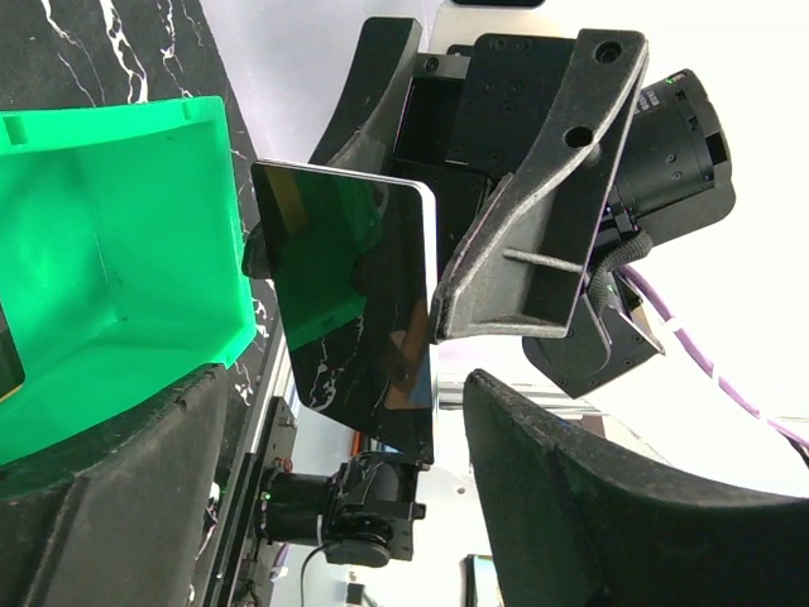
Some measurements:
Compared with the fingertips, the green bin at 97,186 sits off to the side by 4.8 in to the left.
